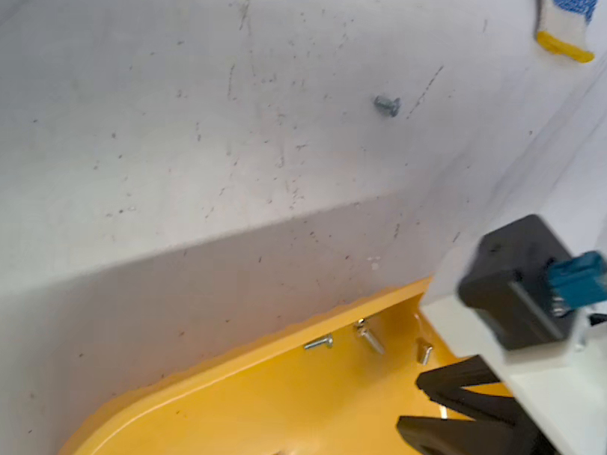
[request] Could you tell me how far apart the surface at <46, 82> and the surface at <581, 358> really are? (in inches) Tell me briefly.
[reply] Somewhere around 9.4 inches.
[request] Need depth of the surface at <5, 75> from the camera. (in inches) Tell me briefly.
[reply] Somewhere near 9.1 inches.
[request] From where this photo was taken, how far away is the surface at <141, 200>? (in inches) Tell me briefly.
[reply] Close to 9.9 inches.
[request] farther from camera: the surface at <46, 82> than the surface at <602, 284>?
[reply] yes
